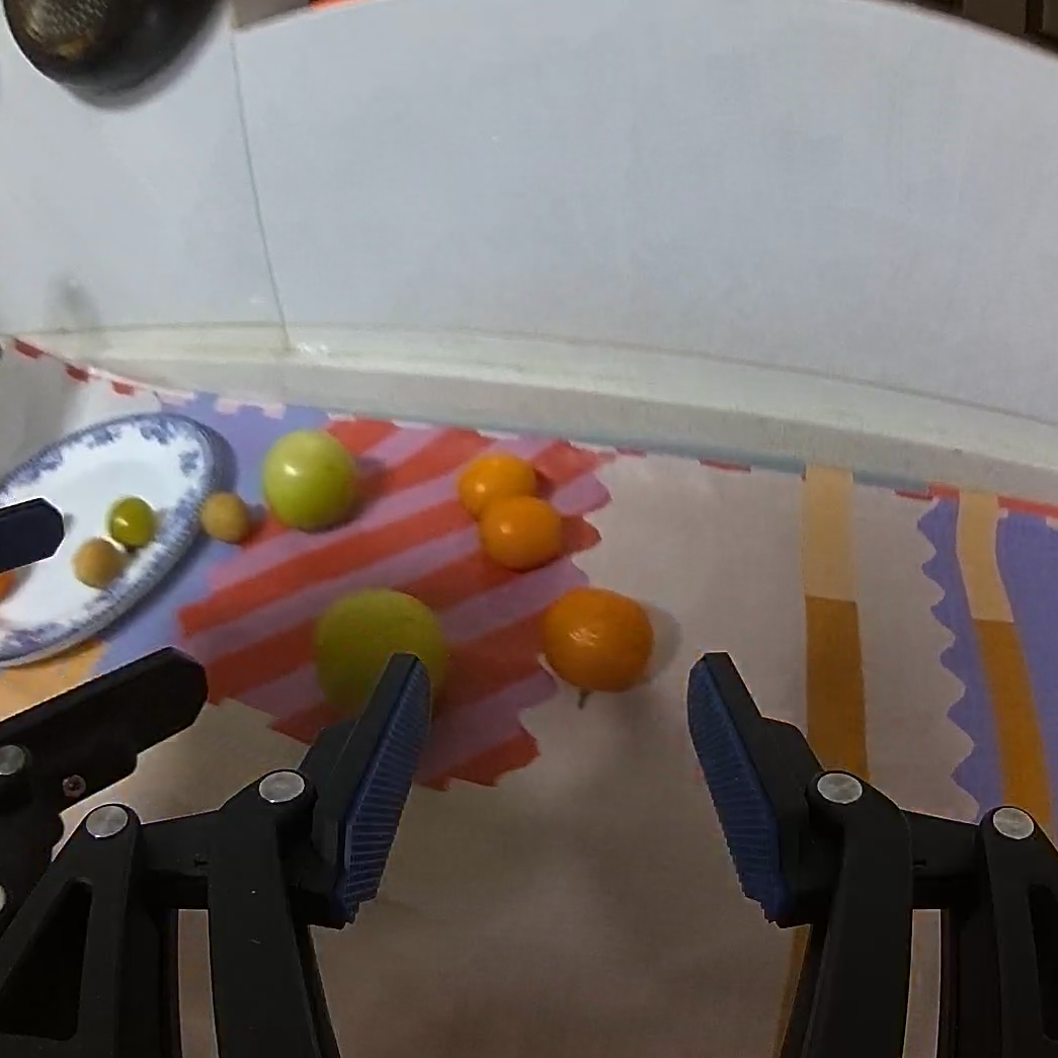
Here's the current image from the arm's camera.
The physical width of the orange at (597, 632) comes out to 3.9 centimetres.
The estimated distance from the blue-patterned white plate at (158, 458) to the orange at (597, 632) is 31.0 centimetres.
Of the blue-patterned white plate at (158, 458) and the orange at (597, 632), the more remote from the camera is the blue-patterned white plate.
